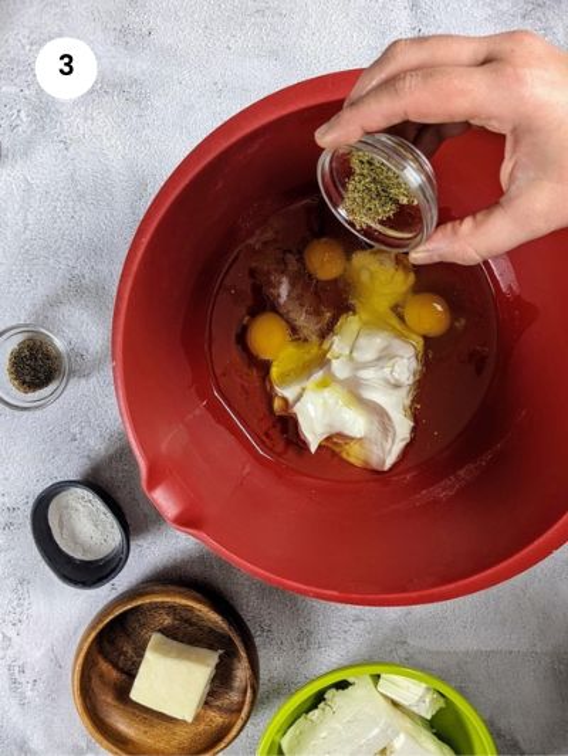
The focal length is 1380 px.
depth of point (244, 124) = 77.5 centimeters
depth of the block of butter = 88.2 centimeters
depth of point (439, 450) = 91.0 centimeters
